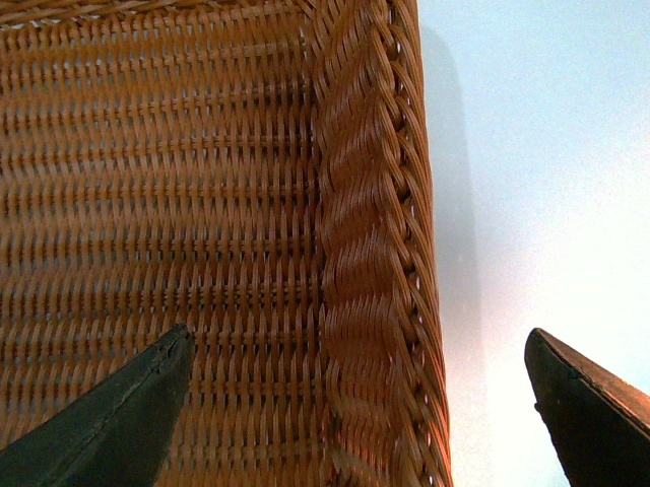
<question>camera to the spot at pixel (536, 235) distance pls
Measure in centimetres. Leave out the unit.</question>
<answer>19.0</answer>
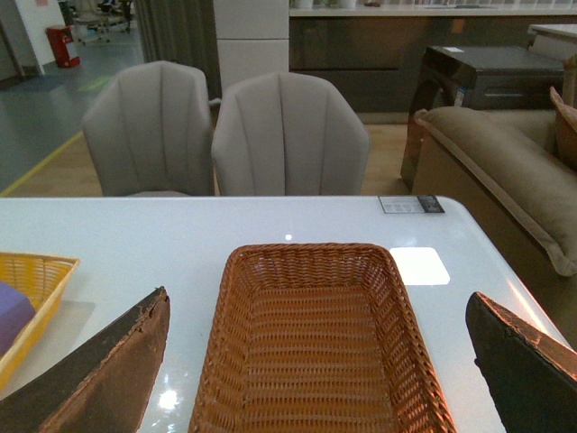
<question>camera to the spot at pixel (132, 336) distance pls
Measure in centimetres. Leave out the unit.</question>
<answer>7.9</answer>
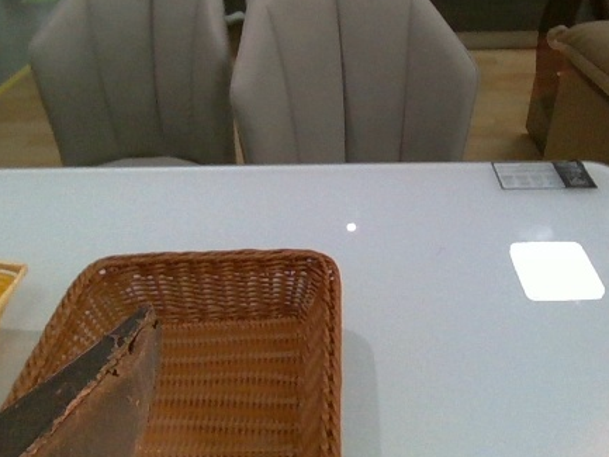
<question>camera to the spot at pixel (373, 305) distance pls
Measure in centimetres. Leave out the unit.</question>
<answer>57.4</answer>
